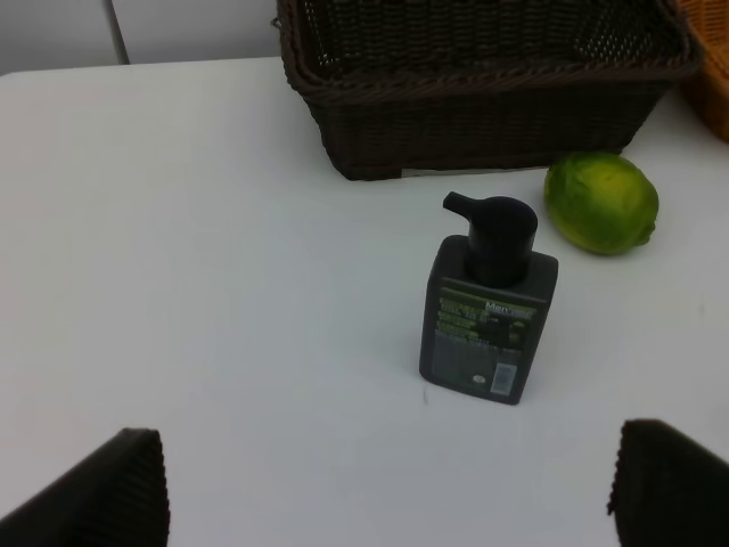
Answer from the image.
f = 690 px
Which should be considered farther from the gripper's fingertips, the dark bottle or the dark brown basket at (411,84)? the dark brown basket
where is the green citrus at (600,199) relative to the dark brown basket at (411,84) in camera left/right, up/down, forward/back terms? 126 mm to the right, 76 mm down, 4 mm forward
